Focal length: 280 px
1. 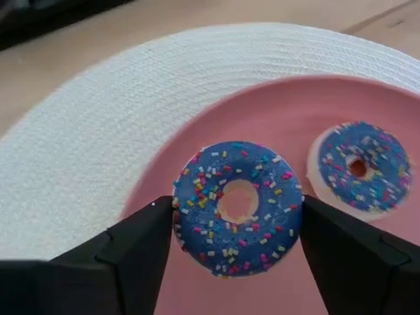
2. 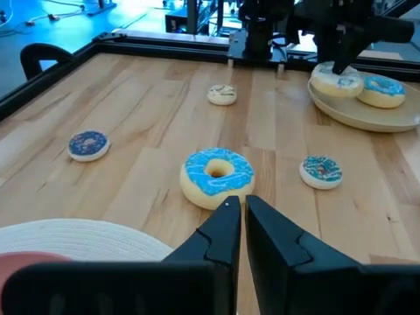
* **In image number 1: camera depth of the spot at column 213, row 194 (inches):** 3.9
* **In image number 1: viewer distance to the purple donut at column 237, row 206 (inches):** 3.9
